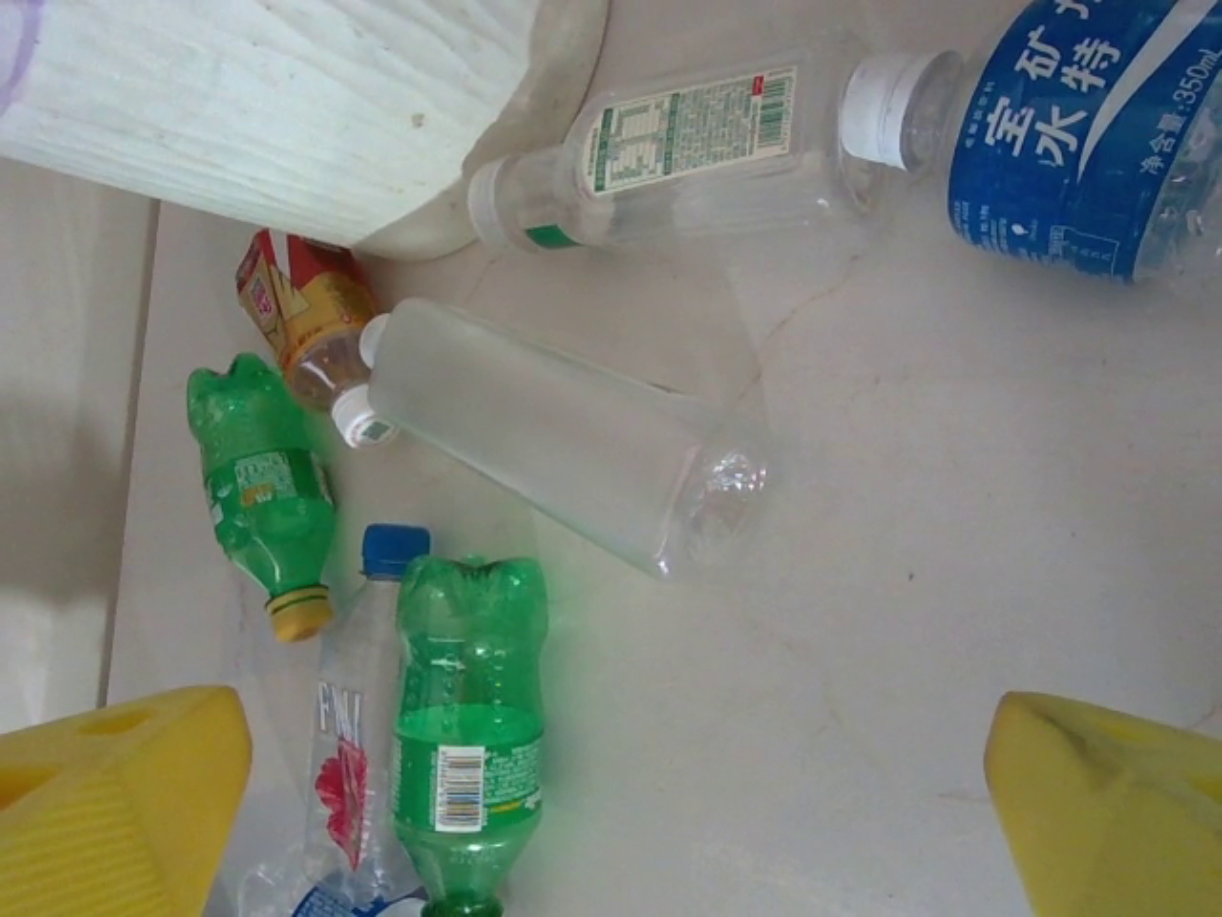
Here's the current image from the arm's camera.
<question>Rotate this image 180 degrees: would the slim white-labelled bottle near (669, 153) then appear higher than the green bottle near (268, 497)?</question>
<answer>no</answer>
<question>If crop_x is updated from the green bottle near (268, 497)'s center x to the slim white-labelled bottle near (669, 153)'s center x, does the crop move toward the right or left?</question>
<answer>right</answer>
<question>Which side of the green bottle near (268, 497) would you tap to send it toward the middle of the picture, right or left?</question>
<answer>left</answer>
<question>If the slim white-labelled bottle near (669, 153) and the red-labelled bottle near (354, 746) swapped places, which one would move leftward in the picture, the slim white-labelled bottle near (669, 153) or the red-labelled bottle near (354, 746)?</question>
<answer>the slim white-labelled bottle</answer>
